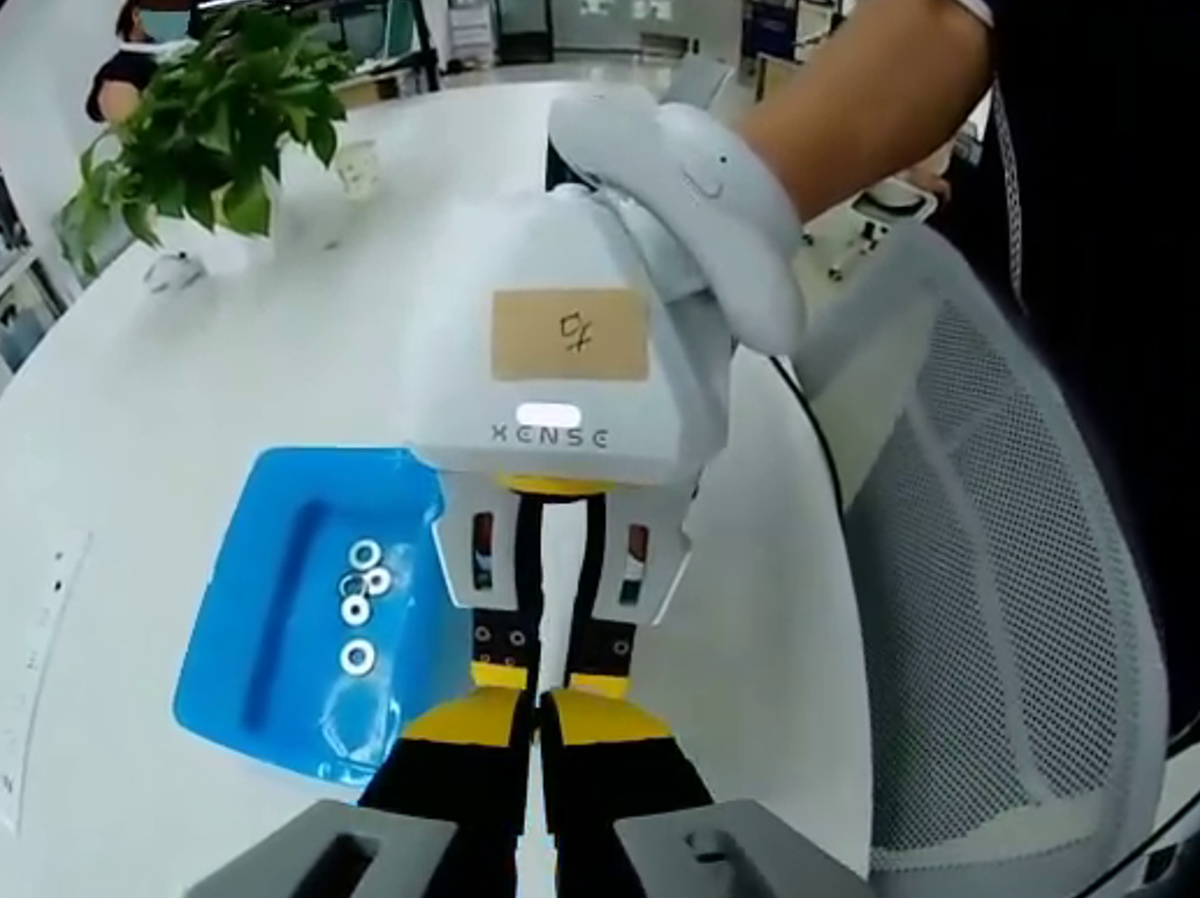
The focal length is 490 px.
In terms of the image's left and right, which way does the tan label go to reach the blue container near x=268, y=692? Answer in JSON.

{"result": "left"}

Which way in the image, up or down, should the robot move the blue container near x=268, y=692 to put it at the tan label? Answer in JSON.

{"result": "up"}

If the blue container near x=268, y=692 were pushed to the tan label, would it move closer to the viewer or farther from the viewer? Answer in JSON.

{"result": "closer"}

